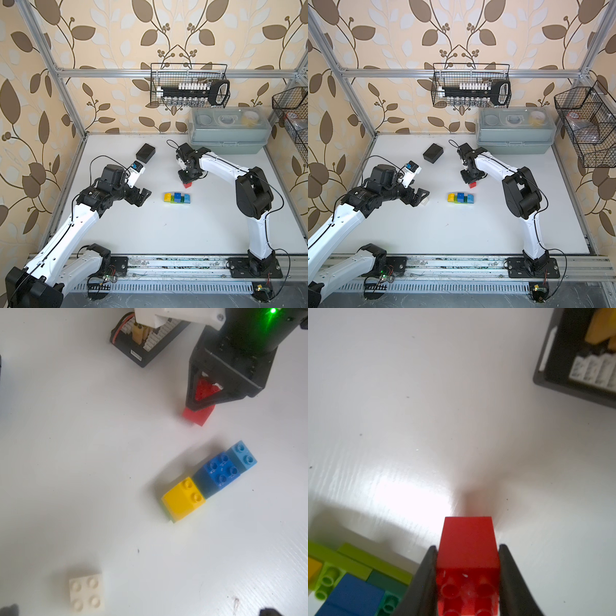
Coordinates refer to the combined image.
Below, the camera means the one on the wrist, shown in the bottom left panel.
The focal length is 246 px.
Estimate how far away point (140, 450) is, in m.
0.325
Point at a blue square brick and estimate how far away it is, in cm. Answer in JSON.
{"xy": [218, 472], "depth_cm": 26.8}
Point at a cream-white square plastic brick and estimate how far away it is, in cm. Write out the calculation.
Position in the image: (87, 592)
Edge pixels: (69, 596), (103, 590)
Size in pixels = √((103 − 69)² + (596 − 590)²) = 35 px
True size ≈ 3.1 cm
Depth = focal length × true size ÷ size in pixels = 246 × 3.1 ÷ 35 = 21.8 cm
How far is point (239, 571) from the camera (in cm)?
29.0
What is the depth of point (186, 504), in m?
0.267
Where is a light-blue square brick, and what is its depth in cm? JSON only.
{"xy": [243, 453], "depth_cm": 28.5}
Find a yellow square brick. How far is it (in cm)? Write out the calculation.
Position in the image: (183, 499)
Edge pixels: (165, 511), (198, 488)
Size in pixels = √((198 − 165)² + (511 − 488)²) = 40 px
True size ≈ 4.4 cm
Depth = focal length × true size ÷ size in pixels = 246 × 4.4 ÷ 40 = 27.1 cm
